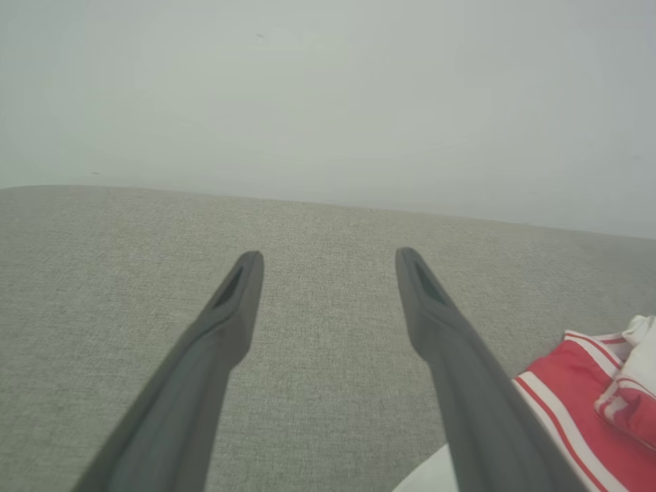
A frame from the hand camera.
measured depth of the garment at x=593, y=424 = 18.4 centimetres
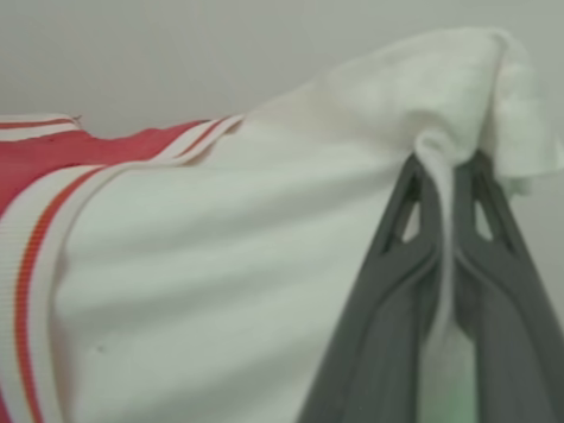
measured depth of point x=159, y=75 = 32.7 centimetres
